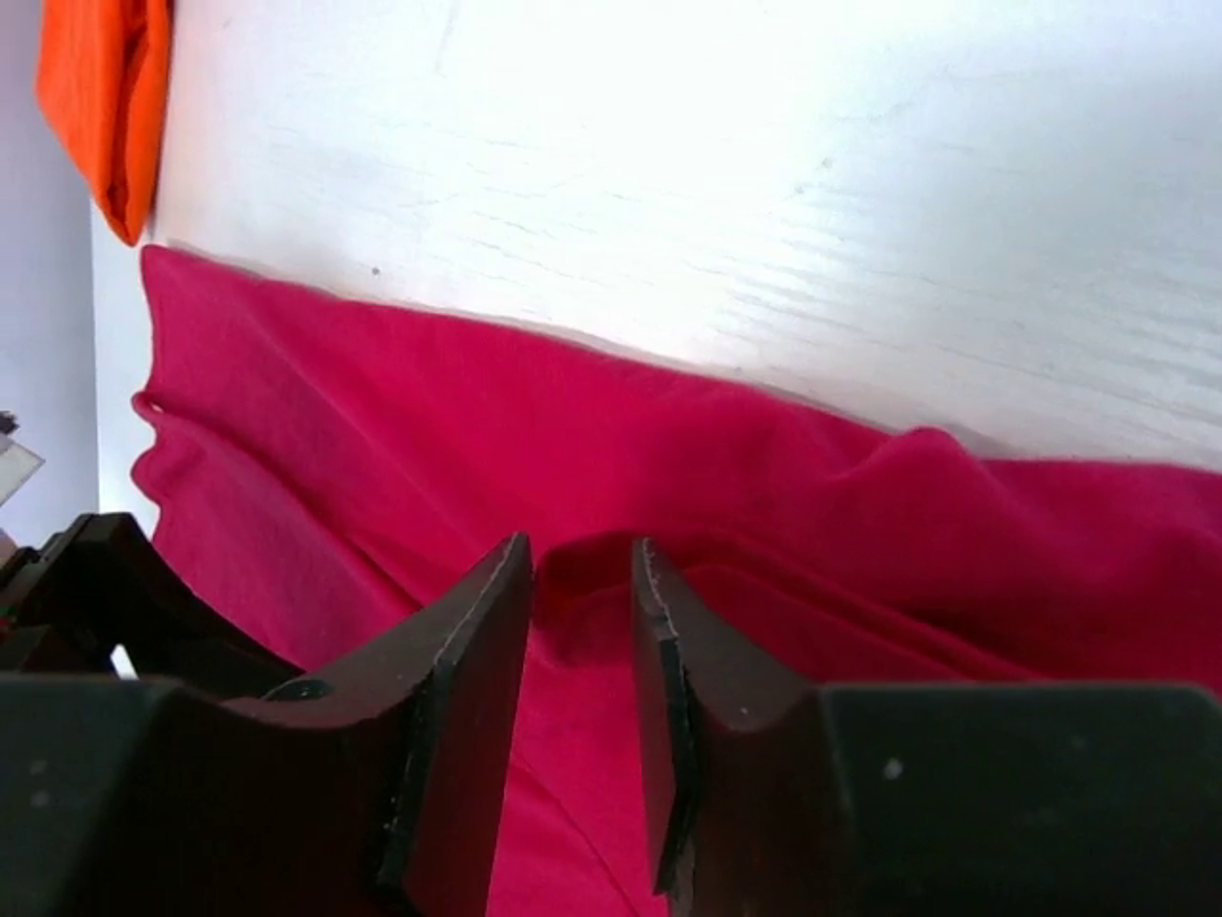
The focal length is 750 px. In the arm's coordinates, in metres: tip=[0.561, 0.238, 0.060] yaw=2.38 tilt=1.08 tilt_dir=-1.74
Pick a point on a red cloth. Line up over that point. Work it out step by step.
Red cloth: at (350, 447)
Where the gripper would land: (673, 539)
Gap right in the image ~ -0.164 m
Gap up in the image ~ 0.015 m
Image right, in the arm's axes = (cos(yaw), sin(yaw)) = (cos(2.38), sin(2.38)) = (-0.724, 0.690)
Image up, in the arm's axes = (-sin(yaw), cos(yaw)) = (-0.690, -0.724)
Move = gap right * image right + gap up * image up = -0.164 * (-0.724, 0.690) + 0.015 * (-0.690, -0.724) = (0.108, -0.124) m
Target = tip + move = (0.561, 0.238) + (0.108, -0.124) = (0.669, 0.114) m
Length of the move = sqrt(0.108**2 + (-0.124)**2) = 0.164 m
Lined up to begin with (within 0.02 m)? 0.164 >= 0.02, so no
